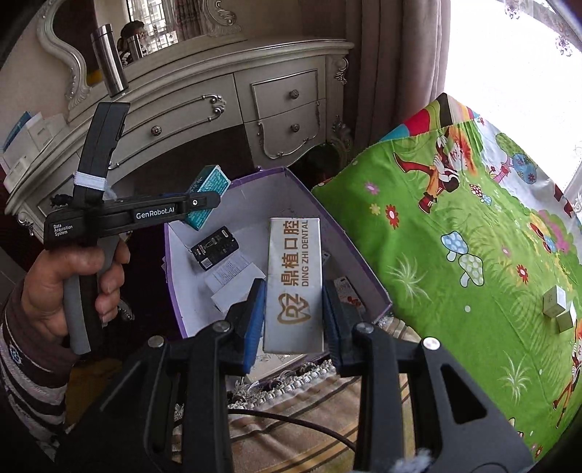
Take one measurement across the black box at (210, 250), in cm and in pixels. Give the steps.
Physical size ≈ 8.3 cm
Edge pixels: (196, 261), (233, 235)
Apparent size = √((233 − 196)² + (261 − 235)²) = 45 px
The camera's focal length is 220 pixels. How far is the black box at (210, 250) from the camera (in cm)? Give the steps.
Depth = focal length × physical size / apparent size = 220 × 8.3 / 45 = 40.6 cm
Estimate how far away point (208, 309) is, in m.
0.348
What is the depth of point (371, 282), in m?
0.266
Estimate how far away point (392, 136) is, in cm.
33.7
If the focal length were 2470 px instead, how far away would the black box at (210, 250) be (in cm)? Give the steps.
Depth = focal length × physical size / apparent size = 2470 × 8.3 / 45 = 455.6 cm
